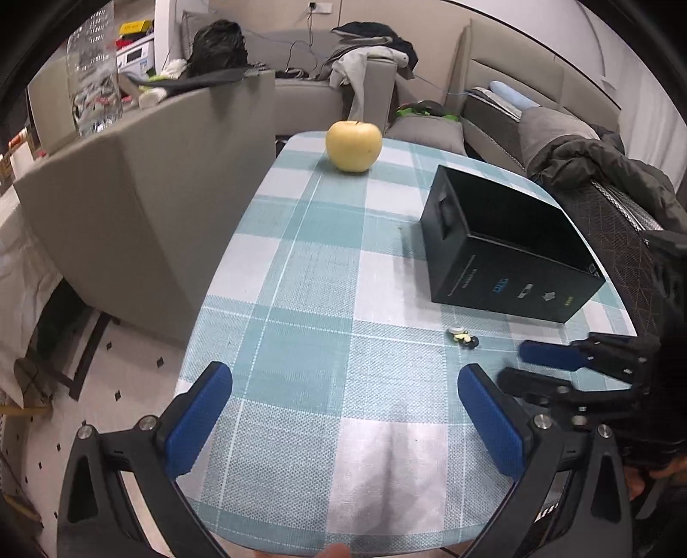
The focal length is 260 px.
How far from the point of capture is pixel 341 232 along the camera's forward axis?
253 mm

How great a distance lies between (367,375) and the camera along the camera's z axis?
0.17 meters

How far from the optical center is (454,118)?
51.34 inches

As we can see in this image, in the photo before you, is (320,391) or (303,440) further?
(320,391)

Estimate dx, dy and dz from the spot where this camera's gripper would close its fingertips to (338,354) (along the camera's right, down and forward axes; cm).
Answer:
(-0.2, 0.7, 4.5)

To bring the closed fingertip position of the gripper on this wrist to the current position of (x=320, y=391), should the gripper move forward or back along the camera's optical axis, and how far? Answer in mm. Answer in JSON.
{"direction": "forward", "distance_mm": 27}

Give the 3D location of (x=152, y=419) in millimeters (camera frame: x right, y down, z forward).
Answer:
(-63, 42, 63)

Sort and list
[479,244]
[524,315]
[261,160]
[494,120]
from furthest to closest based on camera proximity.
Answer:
[494,120]
[261,160]
[524,315]
[479,244]

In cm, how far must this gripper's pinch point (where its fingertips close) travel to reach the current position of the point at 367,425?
5.1

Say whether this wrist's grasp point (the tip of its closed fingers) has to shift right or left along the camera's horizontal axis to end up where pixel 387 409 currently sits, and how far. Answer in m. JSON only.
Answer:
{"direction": "right", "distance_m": 0.028}

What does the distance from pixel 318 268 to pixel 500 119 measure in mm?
1395

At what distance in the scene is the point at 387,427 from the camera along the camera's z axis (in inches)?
5.77

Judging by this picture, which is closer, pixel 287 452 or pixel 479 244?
pixel 287 452

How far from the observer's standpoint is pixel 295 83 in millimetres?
987

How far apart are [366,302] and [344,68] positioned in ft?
3.93

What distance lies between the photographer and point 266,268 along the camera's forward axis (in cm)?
21.6

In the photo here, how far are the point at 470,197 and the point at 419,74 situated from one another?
1807 mm

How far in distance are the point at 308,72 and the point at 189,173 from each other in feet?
5.20

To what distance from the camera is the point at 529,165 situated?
669 mm

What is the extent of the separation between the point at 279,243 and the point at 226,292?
68 millimetres

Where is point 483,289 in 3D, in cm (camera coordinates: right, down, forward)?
(11.3, -0.3, 19.0)

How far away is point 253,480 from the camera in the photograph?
0.12 m

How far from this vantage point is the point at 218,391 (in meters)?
0.10

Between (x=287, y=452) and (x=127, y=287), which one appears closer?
(x=287, y=452)

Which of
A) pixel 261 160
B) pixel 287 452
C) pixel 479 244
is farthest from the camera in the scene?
pixel 261 160

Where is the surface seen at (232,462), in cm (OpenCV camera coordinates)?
(-6.5, 10.0, 12.2)

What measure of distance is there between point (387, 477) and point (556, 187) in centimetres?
94.3
